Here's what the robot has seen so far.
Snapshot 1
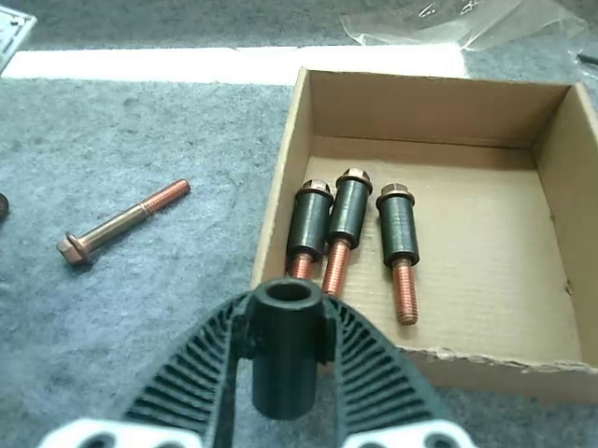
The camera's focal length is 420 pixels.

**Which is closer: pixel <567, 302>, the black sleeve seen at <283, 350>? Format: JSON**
{"answer": "black sleeve seen at <283, 350>"}

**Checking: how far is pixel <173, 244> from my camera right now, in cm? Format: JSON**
{"answer_cm": 23.0}

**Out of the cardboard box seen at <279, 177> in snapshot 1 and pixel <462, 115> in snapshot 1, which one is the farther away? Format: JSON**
{"answer": "pixel <462, 115> in snapshot 1"}

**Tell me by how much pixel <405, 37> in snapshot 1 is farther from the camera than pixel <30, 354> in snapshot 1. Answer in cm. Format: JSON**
{"answer_cm": 14.4}

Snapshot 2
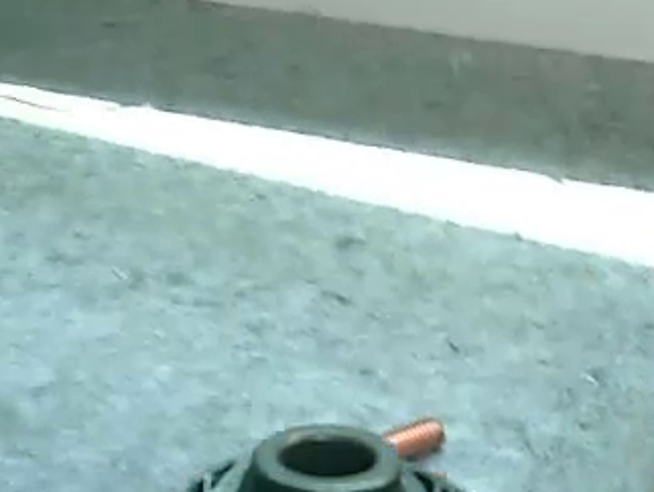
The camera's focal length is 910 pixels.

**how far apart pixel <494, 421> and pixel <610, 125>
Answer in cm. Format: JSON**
{"answer_cm": 18.1}

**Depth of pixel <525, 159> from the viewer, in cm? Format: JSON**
{"answer_cm": 38.0}

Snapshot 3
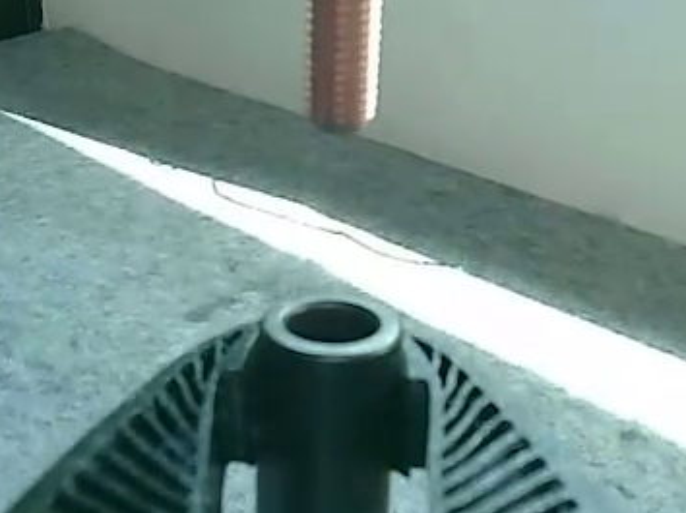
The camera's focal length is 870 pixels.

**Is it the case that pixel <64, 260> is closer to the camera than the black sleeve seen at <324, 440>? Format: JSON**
{"answer": false}

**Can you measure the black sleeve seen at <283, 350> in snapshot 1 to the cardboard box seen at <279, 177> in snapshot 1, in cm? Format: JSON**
{"answer_cm": 9.2}

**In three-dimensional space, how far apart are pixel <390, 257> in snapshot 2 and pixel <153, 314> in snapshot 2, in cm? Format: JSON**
{"answer_cm": 8.7}

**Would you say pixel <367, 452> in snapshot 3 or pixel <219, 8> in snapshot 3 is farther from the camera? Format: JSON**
{"answer": "pixel <219, 8> in snapshot 3"}

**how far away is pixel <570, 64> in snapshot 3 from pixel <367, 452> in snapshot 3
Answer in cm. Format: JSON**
{"answer_cm": 41.0}

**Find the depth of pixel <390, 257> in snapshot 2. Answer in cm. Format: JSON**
{"answer_cm": 33.3}

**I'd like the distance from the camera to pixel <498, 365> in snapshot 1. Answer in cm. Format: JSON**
{"answer_cm": 14.7}

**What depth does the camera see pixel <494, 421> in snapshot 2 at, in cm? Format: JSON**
{"answer_cm": 27.0}

